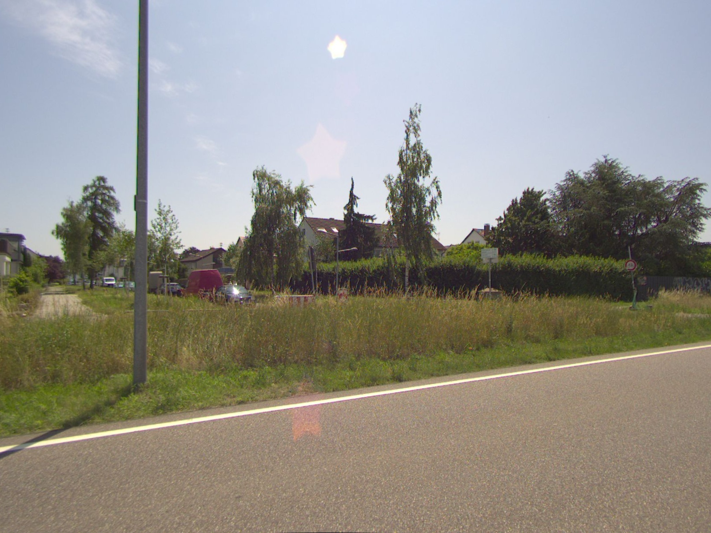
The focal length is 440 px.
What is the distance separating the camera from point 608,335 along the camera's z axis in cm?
1100

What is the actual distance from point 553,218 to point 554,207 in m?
2.40

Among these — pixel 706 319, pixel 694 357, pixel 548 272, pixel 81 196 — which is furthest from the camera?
pixel 81 196

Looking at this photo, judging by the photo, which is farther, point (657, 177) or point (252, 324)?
point (657, 177)

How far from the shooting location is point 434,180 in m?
27.3

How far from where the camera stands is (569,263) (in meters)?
31.1

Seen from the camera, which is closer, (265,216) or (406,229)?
(406,229)

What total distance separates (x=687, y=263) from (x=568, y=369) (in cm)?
4041

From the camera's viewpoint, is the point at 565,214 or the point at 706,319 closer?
the point at 706,319

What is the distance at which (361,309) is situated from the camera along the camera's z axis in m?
8.10

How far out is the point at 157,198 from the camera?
2402 centimetres

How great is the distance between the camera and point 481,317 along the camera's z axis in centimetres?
944

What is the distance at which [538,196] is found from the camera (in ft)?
144

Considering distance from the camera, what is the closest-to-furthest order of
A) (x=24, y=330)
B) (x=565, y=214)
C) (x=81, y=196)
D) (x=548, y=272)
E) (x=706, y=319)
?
1. (x=24, y=330)
2. (x=706, y=319)
3. (x=548, y=272)
4. (x=565, y=214)
5. (x=81, y=196)

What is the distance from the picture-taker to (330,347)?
739cm

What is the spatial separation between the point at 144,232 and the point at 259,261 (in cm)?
1187

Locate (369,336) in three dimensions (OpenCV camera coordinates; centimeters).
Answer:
(25, 126, 817)

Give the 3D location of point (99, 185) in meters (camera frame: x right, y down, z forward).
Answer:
(-37.29, -11.33, 61.77)

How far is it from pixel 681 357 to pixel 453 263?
23453mm

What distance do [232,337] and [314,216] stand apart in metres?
52.1

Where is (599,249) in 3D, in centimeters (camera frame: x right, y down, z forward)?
(2063, -135, 3838)

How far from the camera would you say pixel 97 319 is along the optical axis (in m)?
7.09

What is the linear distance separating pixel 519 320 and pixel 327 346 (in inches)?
219
